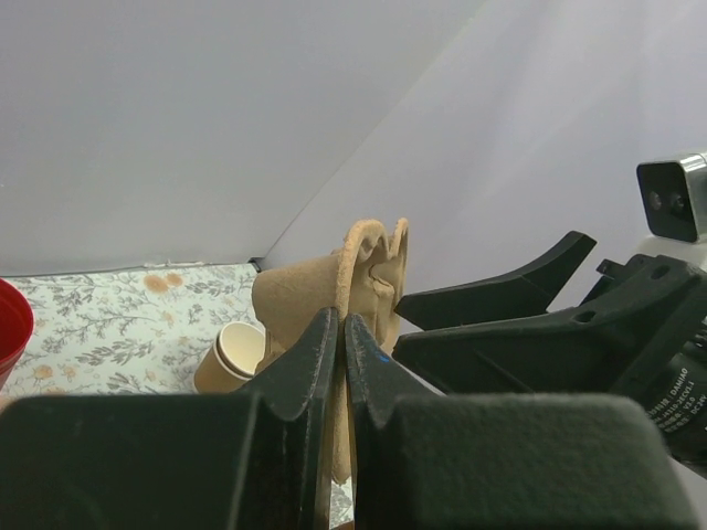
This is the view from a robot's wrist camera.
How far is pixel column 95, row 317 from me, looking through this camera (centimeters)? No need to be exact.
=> roughly 59 centimeters
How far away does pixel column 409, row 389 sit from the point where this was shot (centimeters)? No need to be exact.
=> roughly 8 centimeters
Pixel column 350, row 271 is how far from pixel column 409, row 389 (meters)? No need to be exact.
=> roughly 0.07 meters
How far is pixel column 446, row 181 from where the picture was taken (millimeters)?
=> roughly 767 millimeters
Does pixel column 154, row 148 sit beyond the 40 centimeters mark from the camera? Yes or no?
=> yes
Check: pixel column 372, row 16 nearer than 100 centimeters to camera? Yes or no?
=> yes
